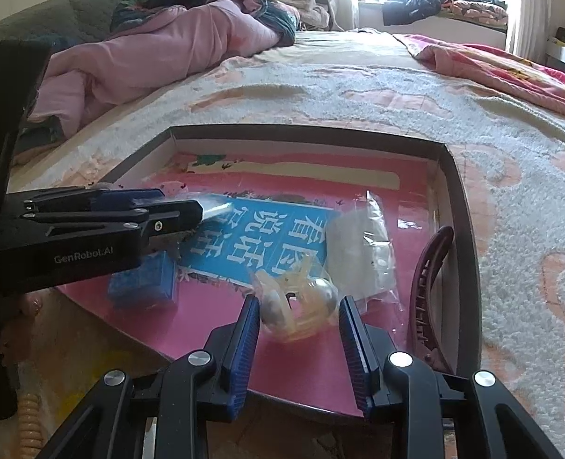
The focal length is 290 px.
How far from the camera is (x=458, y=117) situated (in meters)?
0.347

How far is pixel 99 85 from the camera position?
57.1 centimetres

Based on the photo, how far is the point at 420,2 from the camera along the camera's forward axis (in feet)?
5.456

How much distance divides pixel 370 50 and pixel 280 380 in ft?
3.221

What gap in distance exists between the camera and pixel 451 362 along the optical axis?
0.102 meters

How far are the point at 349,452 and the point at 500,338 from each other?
0.369 feet

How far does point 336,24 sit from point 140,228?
2528 mm

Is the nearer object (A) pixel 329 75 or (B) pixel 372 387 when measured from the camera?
(B) pixel 372 387

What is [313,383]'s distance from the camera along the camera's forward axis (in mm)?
125

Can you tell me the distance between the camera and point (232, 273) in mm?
180

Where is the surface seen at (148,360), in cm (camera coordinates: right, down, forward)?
(-7.7, 7.3, 13.8)

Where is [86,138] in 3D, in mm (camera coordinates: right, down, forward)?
(-418, -192, 483)

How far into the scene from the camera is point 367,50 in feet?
2.555

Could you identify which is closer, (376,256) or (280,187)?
(376,256)

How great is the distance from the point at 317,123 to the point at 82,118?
62.9 cm

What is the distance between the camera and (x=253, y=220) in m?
0.216

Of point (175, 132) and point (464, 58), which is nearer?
point (175, 132)
